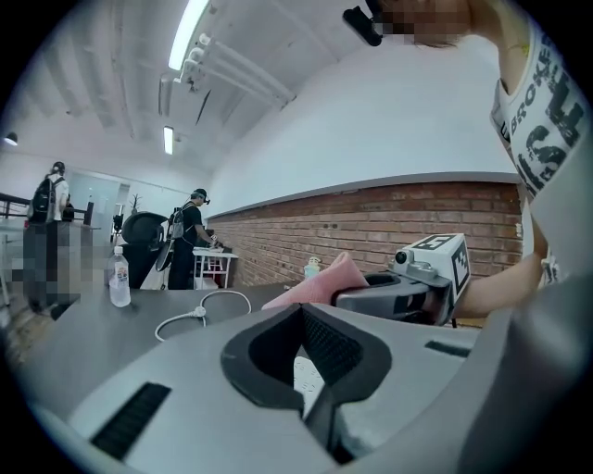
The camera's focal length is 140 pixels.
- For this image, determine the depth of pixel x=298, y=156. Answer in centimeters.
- Around 109.4 cm.
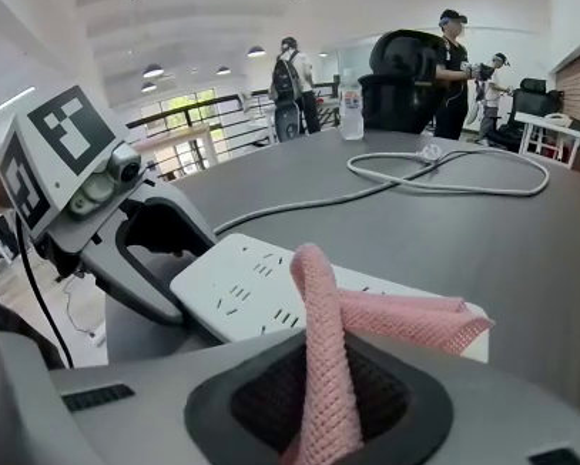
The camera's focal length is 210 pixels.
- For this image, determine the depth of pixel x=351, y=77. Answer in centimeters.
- Around 50.1 cm.
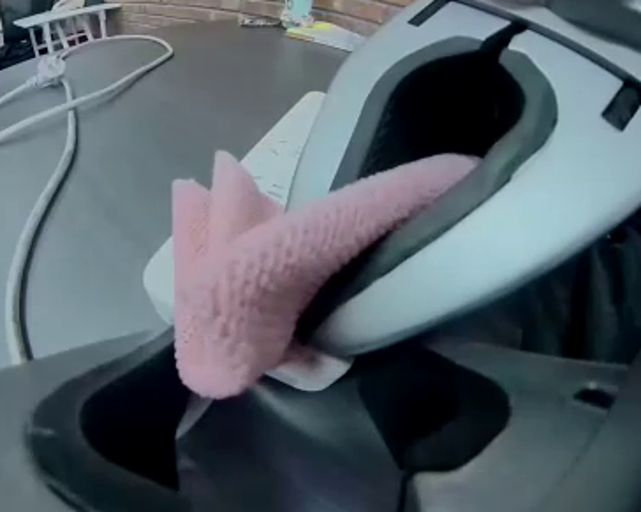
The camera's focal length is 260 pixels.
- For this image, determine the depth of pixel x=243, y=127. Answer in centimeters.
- Around 21.0 cm.
